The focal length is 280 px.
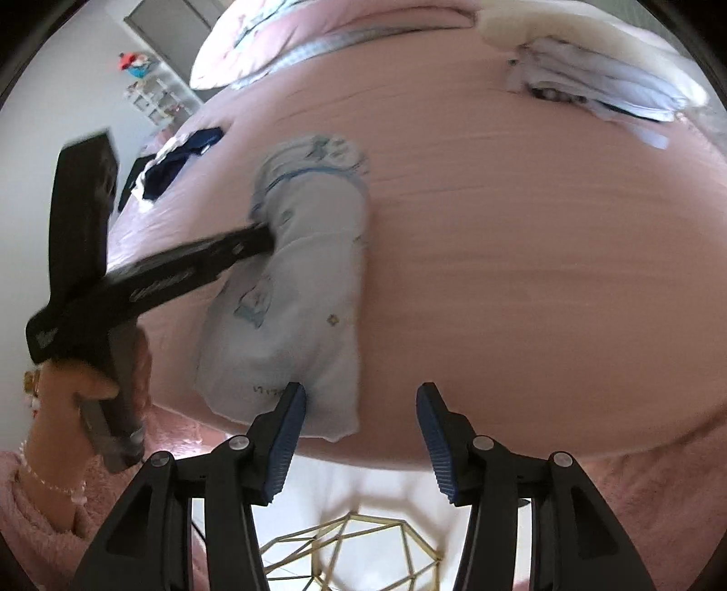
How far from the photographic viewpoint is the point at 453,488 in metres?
0.064

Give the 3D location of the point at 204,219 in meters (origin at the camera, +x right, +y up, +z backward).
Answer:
(-0.244, 0.148, -0.371)

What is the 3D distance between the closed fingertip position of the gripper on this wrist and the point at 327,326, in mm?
39

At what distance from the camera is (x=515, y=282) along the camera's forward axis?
0.549ft

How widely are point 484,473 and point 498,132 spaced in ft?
1.004

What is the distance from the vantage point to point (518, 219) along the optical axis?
0.183 m

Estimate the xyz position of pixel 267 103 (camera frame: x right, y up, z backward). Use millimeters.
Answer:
(-233, 519, -521)

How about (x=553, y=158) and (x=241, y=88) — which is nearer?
(x=553, y=158)

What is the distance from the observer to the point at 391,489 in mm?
641

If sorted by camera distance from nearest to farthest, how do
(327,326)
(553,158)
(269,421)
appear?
(269,421), (327,326), (553,158)

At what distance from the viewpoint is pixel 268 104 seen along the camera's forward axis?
0.514 meters

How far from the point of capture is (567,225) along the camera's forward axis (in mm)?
166

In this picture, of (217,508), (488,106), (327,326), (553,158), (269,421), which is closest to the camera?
(217,508)

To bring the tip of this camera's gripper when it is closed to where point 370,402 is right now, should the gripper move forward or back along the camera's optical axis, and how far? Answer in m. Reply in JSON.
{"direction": "forward", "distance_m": 0.046}

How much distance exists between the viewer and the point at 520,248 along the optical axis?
174 mm

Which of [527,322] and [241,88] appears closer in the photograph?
[527,322]

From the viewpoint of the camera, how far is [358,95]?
360mm

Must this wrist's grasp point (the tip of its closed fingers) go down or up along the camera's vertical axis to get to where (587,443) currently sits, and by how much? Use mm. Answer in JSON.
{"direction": "down", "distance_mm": 39}

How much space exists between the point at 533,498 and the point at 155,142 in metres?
2.829

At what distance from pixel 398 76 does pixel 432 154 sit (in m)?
0.269

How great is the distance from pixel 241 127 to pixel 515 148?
1.958ft

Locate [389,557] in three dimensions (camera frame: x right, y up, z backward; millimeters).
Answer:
(79, -693, -582)

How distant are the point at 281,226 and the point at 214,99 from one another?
4.821ft

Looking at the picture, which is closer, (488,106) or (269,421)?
(269,421)

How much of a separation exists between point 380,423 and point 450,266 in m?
0.116

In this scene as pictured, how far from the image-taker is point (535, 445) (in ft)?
0.416

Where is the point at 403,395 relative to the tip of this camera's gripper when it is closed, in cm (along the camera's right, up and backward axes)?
(2.4, -1.3, -4.0)
